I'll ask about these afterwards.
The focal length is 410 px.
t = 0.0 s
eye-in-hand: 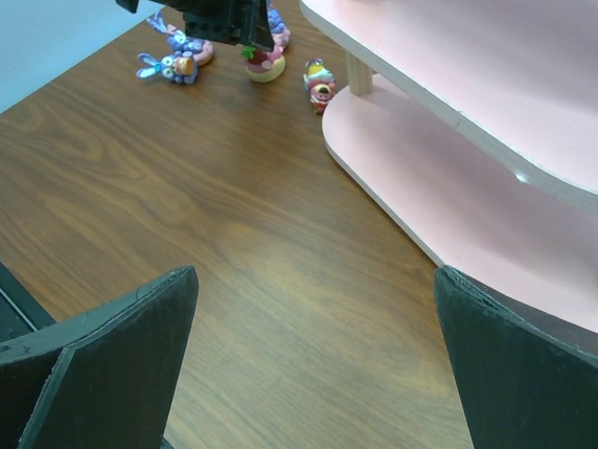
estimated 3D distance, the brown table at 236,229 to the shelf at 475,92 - 0.293 meters
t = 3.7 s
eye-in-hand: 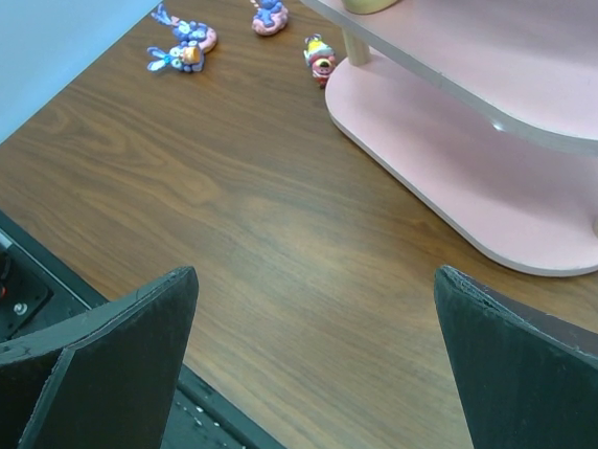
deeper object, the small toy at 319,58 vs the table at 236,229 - The small toy
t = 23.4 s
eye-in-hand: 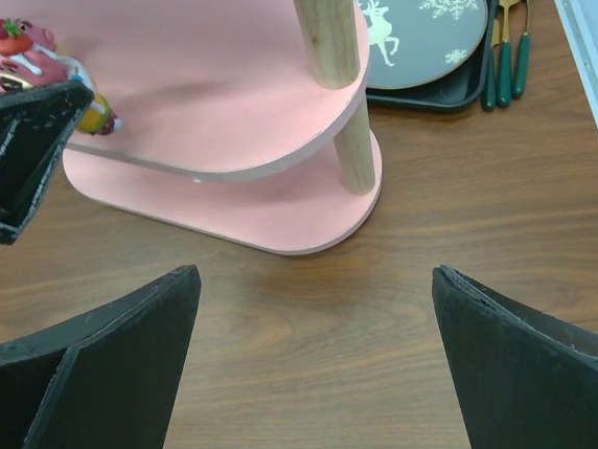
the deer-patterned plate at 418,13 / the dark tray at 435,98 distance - 0.124 meters
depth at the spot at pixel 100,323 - 0.093 meters
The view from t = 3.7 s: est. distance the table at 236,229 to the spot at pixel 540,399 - 0.434 meters
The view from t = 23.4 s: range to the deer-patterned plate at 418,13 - 0.496 meters
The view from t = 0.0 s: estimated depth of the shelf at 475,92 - 0.247 meters
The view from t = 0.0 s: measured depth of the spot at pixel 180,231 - 0.475 meters
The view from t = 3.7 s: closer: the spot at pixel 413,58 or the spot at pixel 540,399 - The spot at pixel 540,399
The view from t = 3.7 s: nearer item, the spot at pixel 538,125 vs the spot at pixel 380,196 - The spot at pixel 538,125
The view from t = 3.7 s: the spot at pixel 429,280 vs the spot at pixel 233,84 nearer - The spot at pixel 429,280
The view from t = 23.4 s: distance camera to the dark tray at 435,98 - 0.456 meters
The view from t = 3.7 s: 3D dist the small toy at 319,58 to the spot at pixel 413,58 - 0.309 meters
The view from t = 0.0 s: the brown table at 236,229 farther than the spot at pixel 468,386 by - 0.349 meters
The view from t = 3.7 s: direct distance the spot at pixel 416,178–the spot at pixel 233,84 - 0.348 meters
